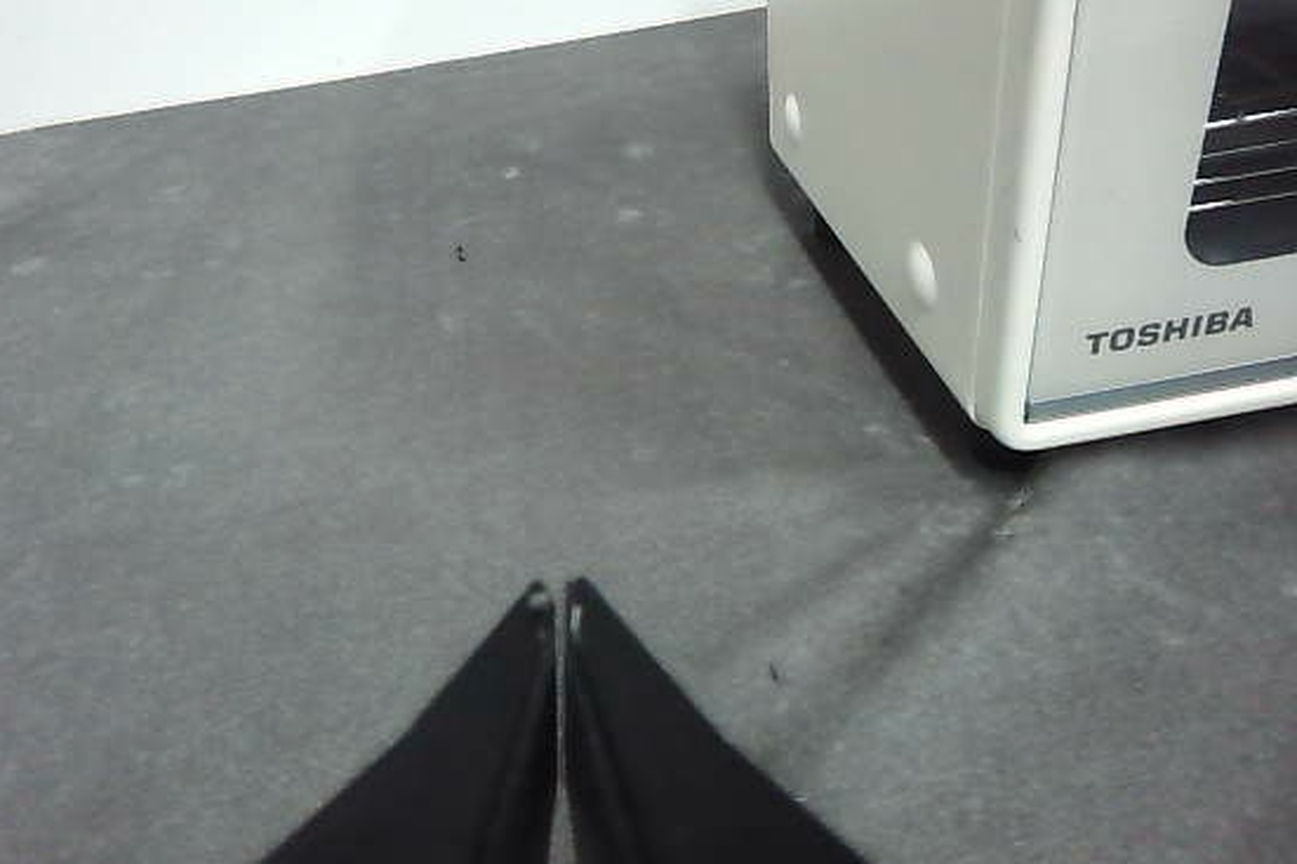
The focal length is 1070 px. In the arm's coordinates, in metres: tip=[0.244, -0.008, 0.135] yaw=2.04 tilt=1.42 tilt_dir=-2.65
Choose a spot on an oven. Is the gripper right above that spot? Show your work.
Oven: at (1015, 142)
Spot straight below the gripper: below the picture
Offset right in the picture ~ 0.099 m
Offset up in the picture ~ 0.133 m
Picture right, in the arm's axes = (cos(yaw), sin(yaw)) = (cos(2.04), sin(2.04)) = (-0.452, 0.892)
Picture up, in the arm's axes = (-sin(yaw), cos(yaw)) = (-0.892, -0.452)
Move = offset right * picture right + offset up * picture up = 0.099 * (-0.452, 0.892) + 0.133 * (-0.892, -0.452) = (-0.163, 0.028) m
Target = tip + move = (0.244, -0.008) + (-0.163, 0.028) = (0.081, 0.020) m
Distance to move = sqrt((-0.163)**2 + 0.028**2) = 0.165 m
Lined up (within 0.02 m)? 0.165 >= 0.02, so no
